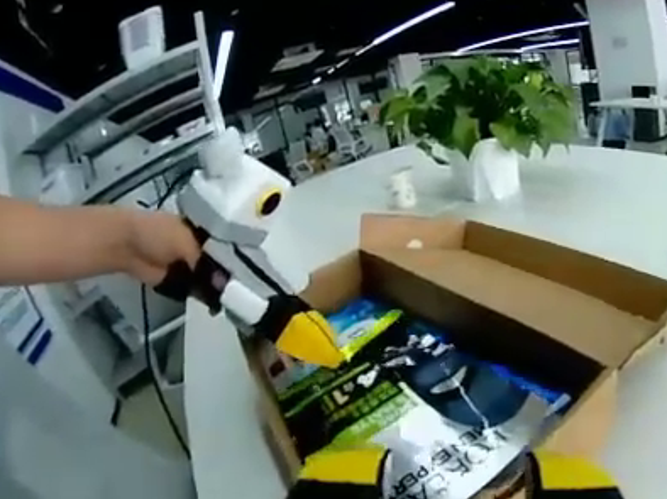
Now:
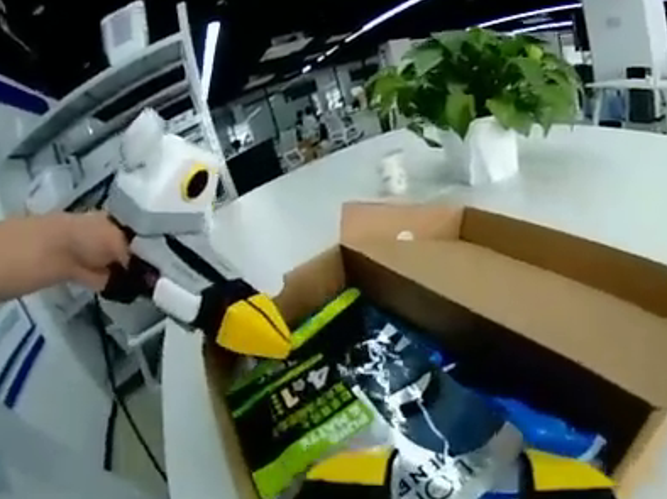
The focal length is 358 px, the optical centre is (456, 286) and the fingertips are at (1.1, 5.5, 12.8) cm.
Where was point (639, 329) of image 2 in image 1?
[612, 321]
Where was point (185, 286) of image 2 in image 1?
[254, 291]
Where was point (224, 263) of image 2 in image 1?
[278, 276]
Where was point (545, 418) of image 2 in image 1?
[529, 387]
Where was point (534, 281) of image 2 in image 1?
[529, 285]
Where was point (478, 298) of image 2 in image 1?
[477, 292]
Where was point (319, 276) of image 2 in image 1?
[340, 275]
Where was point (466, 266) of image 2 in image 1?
[473, 272]
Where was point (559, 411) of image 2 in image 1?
[537, 379]
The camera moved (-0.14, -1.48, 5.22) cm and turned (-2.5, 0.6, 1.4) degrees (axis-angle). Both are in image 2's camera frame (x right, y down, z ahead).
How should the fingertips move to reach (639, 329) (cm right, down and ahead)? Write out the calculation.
Same point in image 1: (612, 321)
Lens distortion: too large to triangulate
Depth ≈ 20.8 cm
Right of the camera ≈ 11.8 cm
Down from the camera ≈ 2.8 cm
From the fingertips = (right, down, depth) - fingertips = (11.8, 2.8, 20.8) - (1.1, 5.5, 12.8) = (10.7, -2.7, 8.0) cm
Would the fingertips close on that exact spot? no
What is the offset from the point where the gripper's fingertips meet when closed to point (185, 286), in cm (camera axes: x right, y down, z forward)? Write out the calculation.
Same point in image 1: (254, 291)
Lens distortion: too large to triangulate
Depth ≈ 17.4 cm
Right of the camera ≈ -16.7 cm
Down from the camera ≈ 0.0 cm
From the fingertips = (right, down, depth) - fingertips = (-16.7, 0.0, 17.4) - (1.1, 5.5, 12.8) = (-17.8, -5.5, 4.6) cm
Would the fingertips close on that exact spot? no
